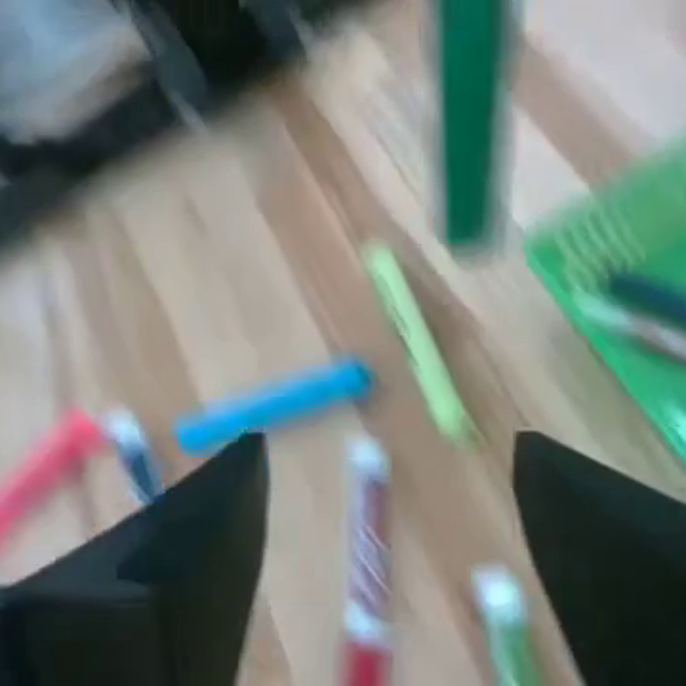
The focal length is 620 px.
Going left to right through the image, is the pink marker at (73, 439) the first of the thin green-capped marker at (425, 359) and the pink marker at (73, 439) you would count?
yes
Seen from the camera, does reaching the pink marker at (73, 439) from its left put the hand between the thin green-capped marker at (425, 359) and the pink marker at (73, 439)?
no
